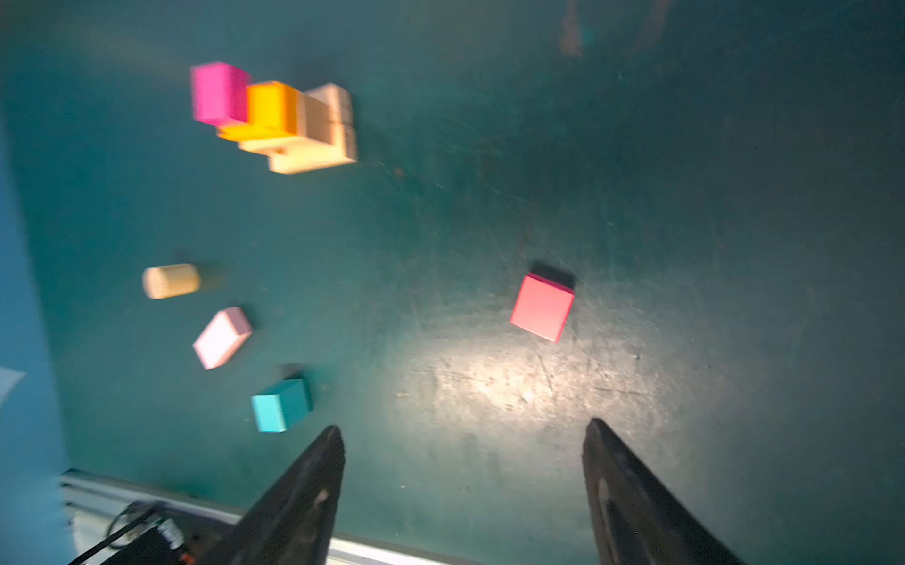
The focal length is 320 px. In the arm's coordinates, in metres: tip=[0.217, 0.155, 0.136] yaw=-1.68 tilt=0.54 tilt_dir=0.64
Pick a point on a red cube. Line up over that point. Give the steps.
Red cube: pixel (543, 308)
Where the gripper would land: (522, 330)
Gap right in the picture ~ 0.012 m
Gap up in the picture ~ 0.014 m
Picture right, in the arm's axes = (cos(yaw), sin(yaw)) = (cos(-1.68), sin(-1.68)) = (-0.109, -0.994)
Picture up, in the arm's axes = (-sin(yaw), cos(yaw)) = (0.994, -0.109)
Move = gap right * picture right + gap up * picture up = 0.012 * (-0.109, -0.994) + 0.014 * (0.994, -0.109) = (0.013, -0.013) m
Goal = tip + move = (0.217, 0.155) + (0.013, -0.013) = (0.230, 0.142) m
Distance to move = sqrt(0.013**2 + (-0.013)**2) = 0.018 m
Already lined up (within 0.02 m)? 0.018 < 0.02, so yes
